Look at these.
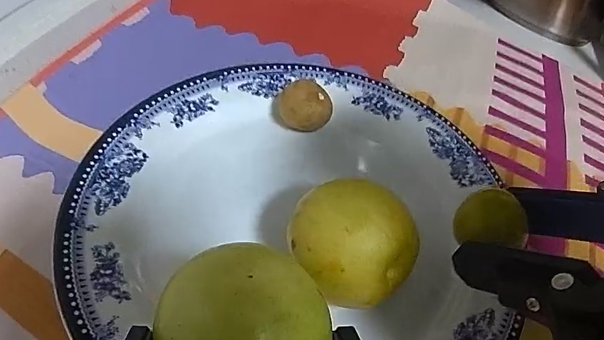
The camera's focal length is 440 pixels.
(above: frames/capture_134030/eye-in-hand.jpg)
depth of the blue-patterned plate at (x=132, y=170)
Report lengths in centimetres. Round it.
21 cm
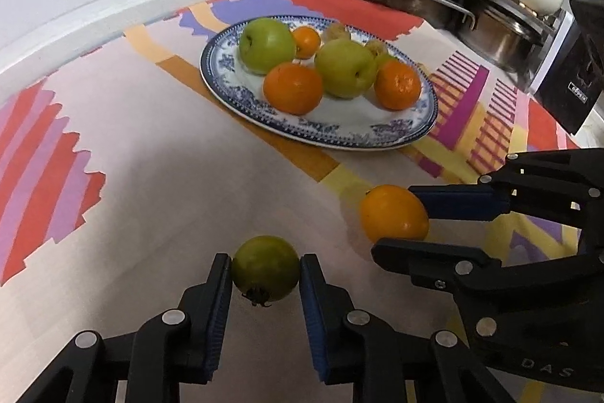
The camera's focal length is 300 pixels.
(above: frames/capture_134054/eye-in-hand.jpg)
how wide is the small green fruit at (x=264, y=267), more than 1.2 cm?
yes
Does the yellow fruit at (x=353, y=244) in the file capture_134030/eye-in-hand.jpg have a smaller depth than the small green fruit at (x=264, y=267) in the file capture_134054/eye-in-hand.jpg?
no
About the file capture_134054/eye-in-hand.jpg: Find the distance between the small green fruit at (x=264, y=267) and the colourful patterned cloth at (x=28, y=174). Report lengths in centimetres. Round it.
19 cm
